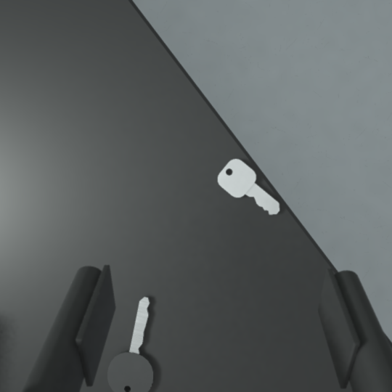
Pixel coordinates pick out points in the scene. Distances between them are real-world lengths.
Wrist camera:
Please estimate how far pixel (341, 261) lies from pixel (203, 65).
53.9cm

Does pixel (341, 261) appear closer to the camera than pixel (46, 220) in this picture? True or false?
false

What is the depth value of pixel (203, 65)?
88.6cm

